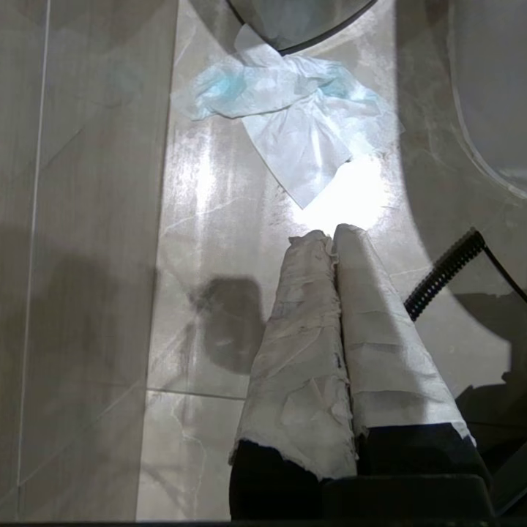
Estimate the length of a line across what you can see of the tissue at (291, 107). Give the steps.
Physical size ≈ 13.9 cm
Endpoints: (258, 150), (328, 61)
Size in pixels = √((328 - 258)² + (150 - 61)²) = 113 px
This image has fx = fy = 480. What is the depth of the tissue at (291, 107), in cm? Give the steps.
Distance = focal length × physical size / size in pixels = 480 × 13.9 / 113 = 59.0 cm
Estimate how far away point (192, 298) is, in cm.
59.5
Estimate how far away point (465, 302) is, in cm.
60.4
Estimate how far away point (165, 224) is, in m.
0.59
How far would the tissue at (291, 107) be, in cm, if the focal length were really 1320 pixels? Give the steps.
Distance = focal length × physical size / size in pixels = 1320 × 13.9 / 113 = 162.4 cm
